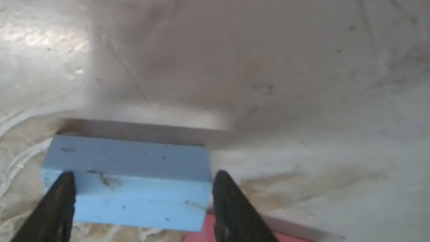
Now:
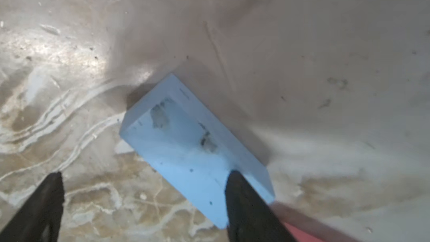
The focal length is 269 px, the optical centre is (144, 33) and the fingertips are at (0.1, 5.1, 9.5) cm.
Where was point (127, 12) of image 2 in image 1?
[18, 40]
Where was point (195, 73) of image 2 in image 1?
[109, 95]
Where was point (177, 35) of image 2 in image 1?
[81, 59]
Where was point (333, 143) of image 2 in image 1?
[267, 145]
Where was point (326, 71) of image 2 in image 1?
[249, 78]
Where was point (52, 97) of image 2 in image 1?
out of view
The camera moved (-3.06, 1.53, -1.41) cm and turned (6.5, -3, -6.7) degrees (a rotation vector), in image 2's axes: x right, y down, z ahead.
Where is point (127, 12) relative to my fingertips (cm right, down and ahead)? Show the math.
Match in image 1: (18, 40)
Lens distortion: small
Without the rotation = (18, 40) rotated by (-6.5, 3, 6.7) degrees = (32, 56)
Shift in x = 32 − 127 = -95 px
Pixels from centre = 32 − 144 = -112 px
Depth = (focal length × move right − pixels from centre × move ahead) / shift = (269 × (-3.06) − (-112) × (-1.41)) / (-95) = (-823.14 − 157.92) / (-95) = -981.06 / (-95) = 10.3 cm
Right of the camera = (x − centre x) × depth / focal length = (127 − 144) × 10.3 / 269 = -0.7 cm
Down from the camera = (y − centre y) × depth / focal length = (12 − 33) × 10.3 / 269 = -0.8 cm
Offset = (right, down, depth) − fingertips = (-0.7, -0.8, 10.3) − (0.1, 5.1, 9.5) = (-0.8, -5.9, 0.8) cm
Between the fingers? no
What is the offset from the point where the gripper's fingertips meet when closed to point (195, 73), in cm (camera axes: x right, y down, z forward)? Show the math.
Match in image 1: (109, 95)
Lens distortion: small
Without the rotation = (109, 95) rotated by (-6.5, 3, 6.7) degrees = (113, 124)
Shift in x = 113 − 195 = -82 px
Pixels from centre = 113 − 144 = -31 px
Depth = (focal length × move right − pixels from centre × move ahead) / shift = (269 × (-3.06) − (-31) × (-1.41)) / (-82) = (-823.14 − 43.71) / (-82) = -866.85 / (-82) = 10.6 cm
Right of the camera = (x − centre x) × depth / focal length = (195 − 144) × 10.6 / 269 = 2.0 cm
Down from the camera = (y − centre y) × depth / focal length = (73 − 33) × 10.6 / 269 = 1.6 cm
Offset = (right, down, depth) − fingertips = (2.0, 1.6, 10.6) − (0.1, 5.1, 9.5) = (1.9, -3.5, 1.1) cm
Between the fingers? no
